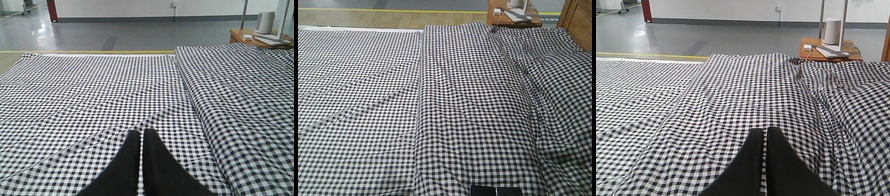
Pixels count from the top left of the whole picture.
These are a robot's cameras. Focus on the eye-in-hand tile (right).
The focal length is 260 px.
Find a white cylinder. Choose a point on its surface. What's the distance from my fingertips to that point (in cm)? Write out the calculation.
Where the fingertips would meet: at (764, 148), depth ≈ 12.0 cm
White cylinder: at (832, 31), depth ≈ 186.4 cm
Forward = object depth - fingertip depth = 186.4 - 12.0 = 174.4 cm
Right of the fingertips ≈ 48.3 cm
Down from the fingertips ≈ -40.4 cm
Distance = √(forward² + right² + down²) = √(174.4² + 48.3² + (-40.4)²) = 185.4 cm
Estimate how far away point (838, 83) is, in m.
1.195
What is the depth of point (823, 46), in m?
1.860
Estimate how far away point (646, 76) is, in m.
1.390
